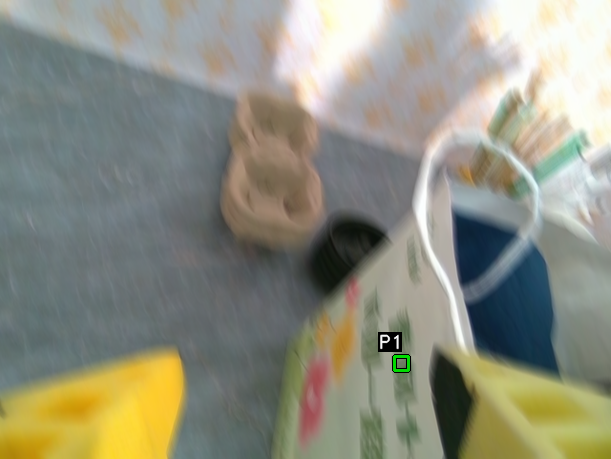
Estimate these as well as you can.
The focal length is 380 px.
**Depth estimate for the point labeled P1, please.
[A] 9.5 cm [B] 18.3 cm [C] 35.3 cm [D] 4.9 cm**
B

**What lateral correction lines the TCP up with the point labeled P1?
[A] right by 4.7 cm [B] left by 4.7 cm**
A

